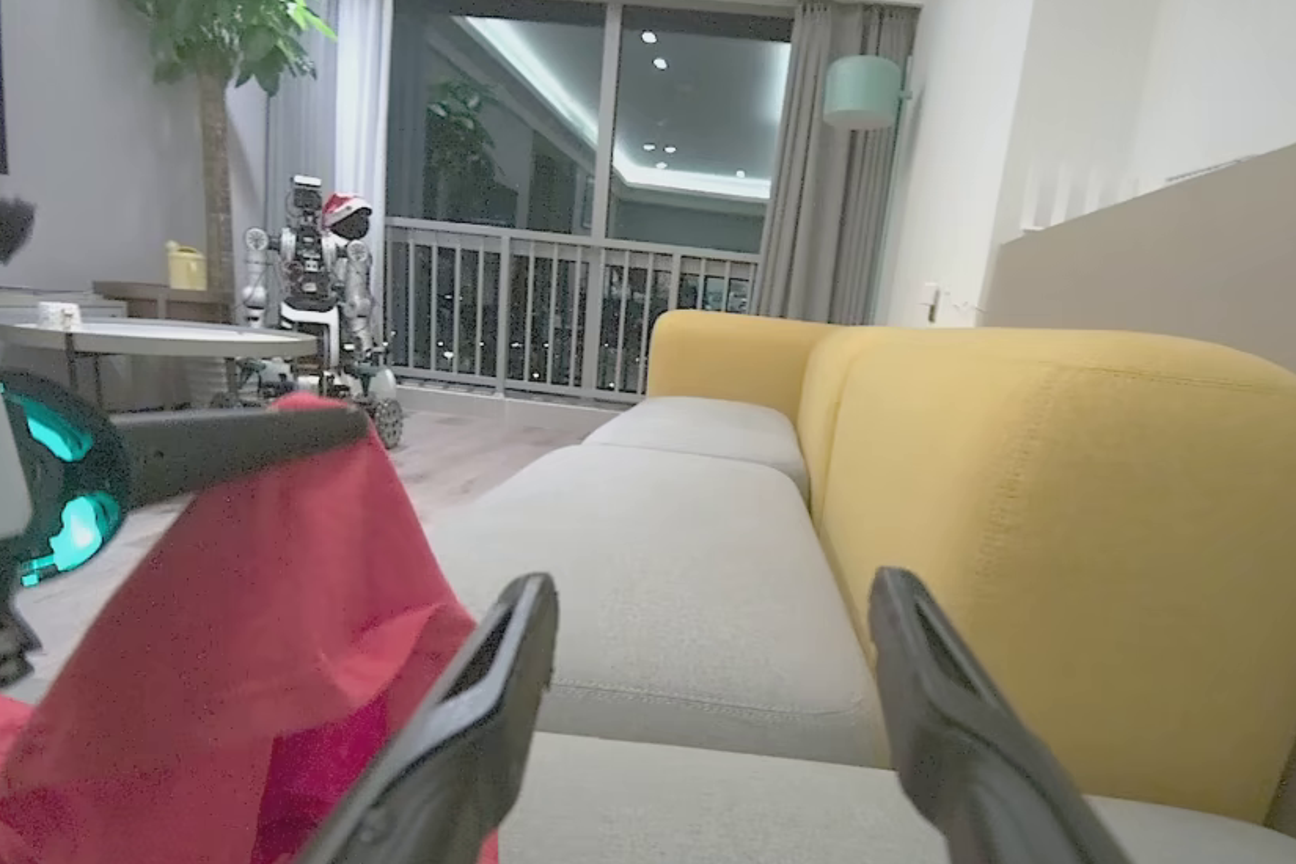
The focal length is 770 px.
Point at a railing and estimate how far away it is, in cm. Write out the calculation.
Location: (520, 310)
Edges: (557, 393), (573, 238)
Size in the image = sqrt((573 - 557)^2 + (393 - 238)^2) = 156 px
True size: about 80.3 cm
Depth = focal length * true size / size in the image = 770 * 80.3 / 156 = 396.4 cm
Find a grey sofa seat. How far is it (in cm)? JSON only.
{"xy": [709, 658], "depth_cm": 69.8}
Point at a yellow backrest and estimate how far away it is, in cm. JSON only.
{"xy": [1100, 475], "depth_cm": 56.9}
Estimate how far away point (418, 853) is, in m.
0.068
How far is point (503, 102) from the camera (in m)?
3.956
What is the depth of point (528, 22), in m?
3.847
